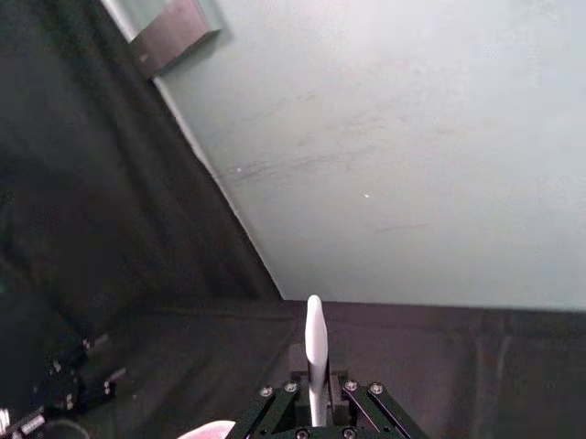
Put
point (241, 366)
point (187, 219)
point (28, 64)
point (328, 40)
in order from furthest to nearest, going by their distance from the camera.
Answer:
point (187, 219) → point (28, 64) → point (328, 40) → point (241, 366)

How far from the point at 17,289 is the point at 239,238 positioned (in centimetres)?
53.1

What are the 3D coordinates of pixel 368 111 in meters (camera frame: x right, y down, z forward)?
(0.147, -0.212, 0.697)

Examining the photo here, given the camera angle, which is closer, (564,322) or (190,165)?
(564,322)

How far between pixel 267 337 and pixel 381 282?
44.4 centimetres

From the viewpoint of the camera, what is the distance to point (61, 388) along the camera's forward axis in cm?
45.5

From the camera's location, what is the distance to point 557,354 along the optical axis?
34.8 cm

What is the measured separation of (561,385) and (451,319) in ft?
0.415

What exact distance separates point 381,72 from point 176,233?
2.206 feet

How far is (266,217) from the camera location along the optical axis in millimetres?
1007

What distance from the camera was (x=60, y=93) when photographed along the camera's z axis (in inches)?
32.61

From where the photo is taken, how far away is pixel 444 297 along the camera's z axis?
847 mm

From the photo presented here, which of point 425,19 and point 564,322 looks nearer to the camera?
point 564,322

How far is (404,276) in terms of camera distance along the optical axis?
87.2 cm

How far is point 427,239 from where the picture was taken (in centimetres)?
78.4

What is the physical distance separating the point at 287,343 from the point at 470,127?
47.4 centimetres

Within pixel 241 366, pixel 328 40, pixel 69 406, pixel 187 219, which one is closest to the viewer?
pixel 69 406

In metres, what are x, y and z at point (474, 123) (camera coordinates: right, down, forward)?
(0.313, -0.167, 0.615)

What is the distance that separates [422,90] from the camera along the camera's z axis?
62.8cm

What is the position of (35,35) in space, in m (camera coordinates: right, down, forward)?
(-0.568, -0.410, 0.791)

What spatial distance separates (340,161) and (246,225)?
0.394m

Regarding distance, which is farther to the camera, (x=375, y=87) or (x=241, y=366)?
(x=375, y=87)

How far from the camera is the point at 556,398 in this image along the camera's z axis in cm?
31.9
